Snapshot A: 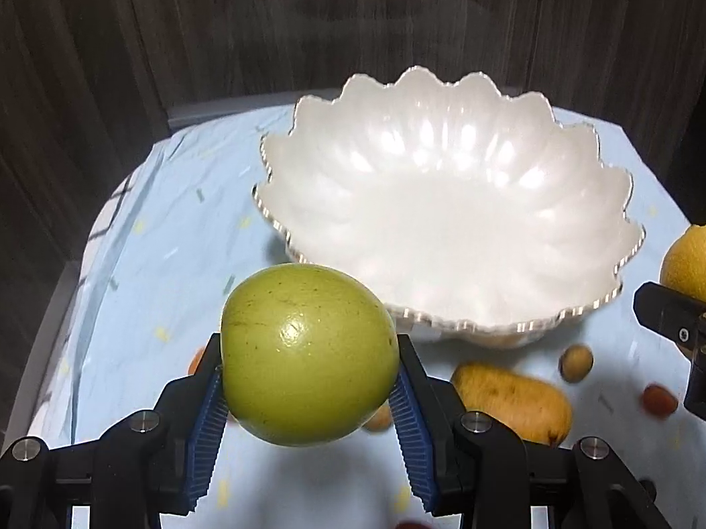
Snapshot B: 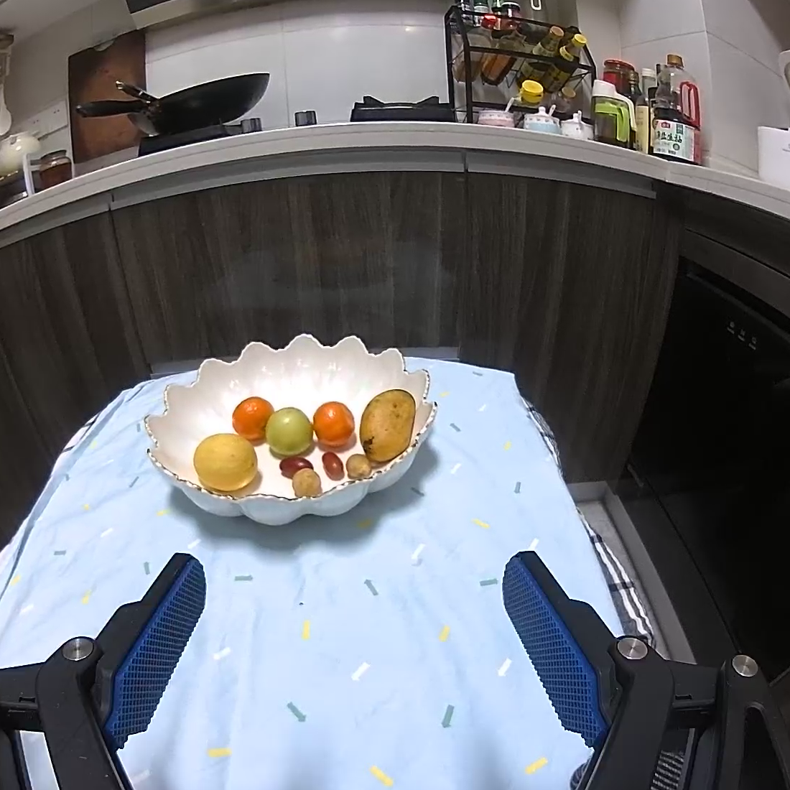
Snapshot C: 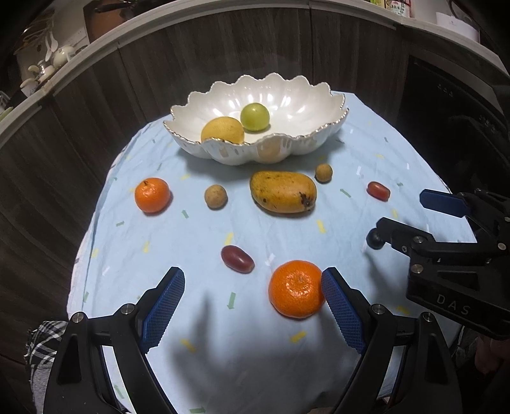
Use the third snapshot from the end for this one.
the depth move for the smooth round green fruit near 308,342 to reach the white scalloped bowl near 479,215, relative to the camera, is farther
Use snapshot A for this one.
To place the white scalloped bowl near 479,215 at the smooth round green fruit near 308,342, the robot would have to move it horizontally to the left in the image.
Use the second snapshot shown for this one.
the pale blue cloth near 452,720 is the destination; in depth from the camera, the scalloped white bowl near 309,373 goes closer
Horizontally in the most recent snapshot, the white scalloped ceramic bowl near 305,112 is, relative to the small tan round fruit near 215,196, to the right.
